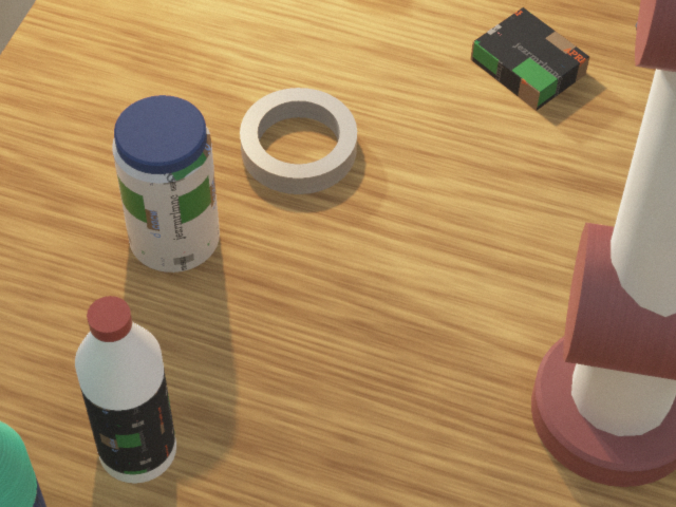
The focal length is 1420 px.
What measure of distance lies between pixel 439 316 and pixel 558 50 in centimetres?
31.3

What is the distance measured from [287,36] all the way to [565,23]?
27.8 cm

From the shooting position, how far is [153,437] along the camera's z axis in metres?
1.081

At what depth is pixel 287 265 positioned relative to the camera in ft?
4.101

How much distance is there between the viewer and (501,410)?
1.170 meters

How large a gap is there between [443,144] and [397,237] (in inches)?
4.59

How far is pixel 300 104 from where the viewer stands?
1.333 m

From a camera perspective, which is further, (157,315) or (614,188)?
(614,188)

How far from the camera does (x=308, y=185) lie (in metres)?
1.286

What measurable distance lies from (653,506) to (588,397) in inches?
4.11

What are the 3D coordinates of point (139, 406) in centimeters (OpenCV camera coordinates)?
(-14.4, 11.1, 103.4)

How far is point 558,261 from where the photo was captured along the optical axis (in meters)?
1.257

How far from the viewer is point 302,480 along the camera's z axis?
1.131 meters

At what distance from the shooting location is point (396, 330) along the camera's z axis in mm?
1213

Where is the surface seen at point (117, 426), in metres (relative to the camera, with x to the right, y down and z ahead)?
(-0.163, 0.127, 1.050)

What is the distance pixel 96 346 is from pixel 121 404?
0.171ft

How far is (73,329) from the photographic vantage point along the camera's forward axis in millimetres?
1209

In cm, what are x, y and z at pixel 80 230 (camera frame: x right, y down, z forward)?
(-22.9, -2.0, 126.8)

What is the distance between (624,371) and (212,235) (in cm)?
38.8
